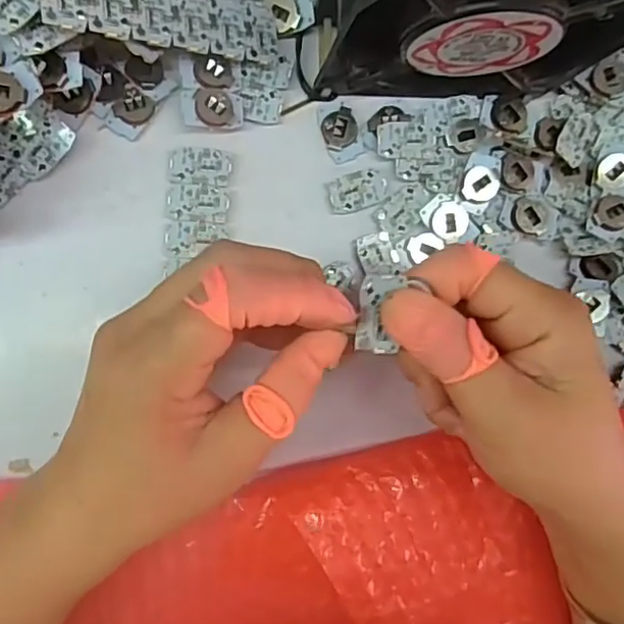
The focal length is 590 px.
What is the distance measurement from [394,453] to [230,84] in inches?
7.49

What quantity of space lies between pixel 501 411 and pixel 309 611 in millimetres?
133

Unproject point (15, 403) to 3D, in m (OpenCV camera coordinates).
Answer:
(-0.144, 0.044, 0.275)

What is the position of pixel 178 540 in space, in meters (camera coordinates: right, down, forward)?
(-0.060, 0.101, 0.257)

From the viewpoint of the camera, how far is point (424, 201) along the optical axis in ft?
0.996

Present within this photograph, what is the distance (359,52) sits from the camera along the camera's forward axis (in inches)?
10.60

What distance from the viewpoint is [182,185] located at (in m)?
0.283

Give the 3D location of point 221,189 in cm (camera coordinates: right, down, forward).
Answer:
(-4.5, -6.1, 28.7)

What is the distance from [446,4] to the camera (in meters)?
0.221

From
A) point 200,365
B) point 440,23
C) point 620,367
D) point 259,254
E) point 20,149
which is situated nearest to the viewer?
point 200,365

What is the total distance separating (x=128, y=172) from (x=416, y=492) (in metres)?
0.204

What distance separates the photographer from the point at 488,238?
0.308 meters

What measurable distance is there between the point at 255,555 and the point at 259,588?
0.017m

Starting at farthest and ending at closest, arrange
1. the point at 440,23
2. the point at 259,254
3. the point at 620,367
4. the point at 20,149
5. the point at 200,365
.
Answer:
the point at 620,367, the point at 20,149, the point at 440,23, the point at 259,254, the point at 200,365

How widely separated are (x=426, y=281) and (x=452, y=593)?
15.3 centimetres

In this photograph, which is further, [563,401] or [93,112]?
[93,112]

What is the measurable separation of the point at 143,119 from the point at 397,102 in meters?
0.127

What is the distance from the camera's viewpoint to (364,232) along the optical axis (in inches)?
11.87

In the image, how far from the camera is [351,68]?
279 mm

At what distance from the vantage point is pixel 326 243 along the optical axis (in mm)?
299

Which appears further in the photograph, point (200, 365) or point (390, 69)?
point (390, 69)

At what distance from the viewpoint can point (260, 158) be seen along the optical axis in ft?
0.969

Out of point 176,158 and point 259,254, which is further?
point 176,158
